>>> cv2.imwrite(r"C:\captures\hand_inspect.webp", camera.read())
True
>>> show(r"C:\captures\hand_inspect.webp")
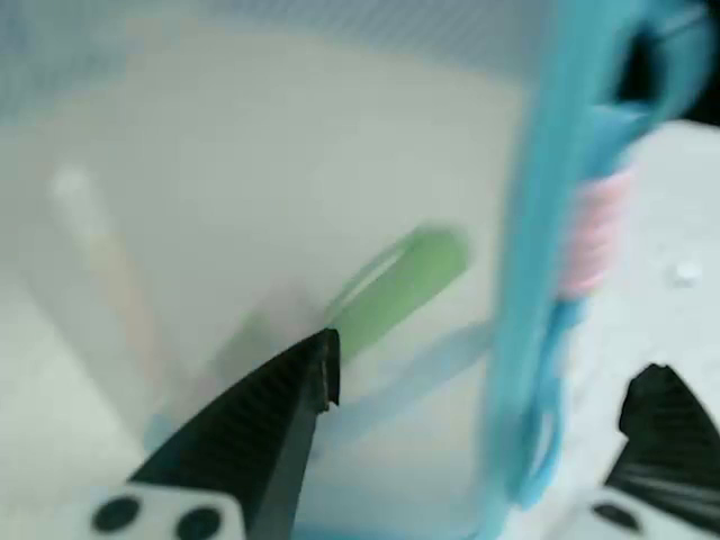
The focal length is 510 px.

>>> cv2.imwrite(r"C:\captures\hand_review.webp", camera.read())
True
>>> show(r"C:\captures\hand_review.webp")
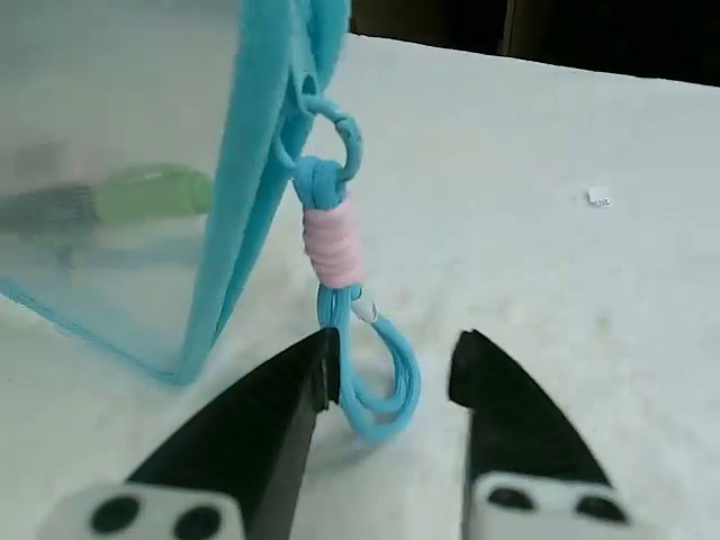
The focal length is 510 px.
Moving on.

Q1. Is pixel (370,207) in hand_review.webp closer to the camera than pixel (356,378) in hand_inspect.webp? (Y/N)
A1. N

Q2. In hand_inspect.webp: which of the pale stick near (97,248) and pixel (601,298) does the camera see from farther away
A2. The pale stick near (97,248)

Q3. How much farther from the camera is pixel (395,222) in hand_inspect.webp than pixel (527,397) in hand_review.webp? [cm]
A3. 21.2 cm

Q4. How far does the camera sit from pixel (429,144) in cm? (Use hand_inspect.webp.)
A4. 37.7 cm

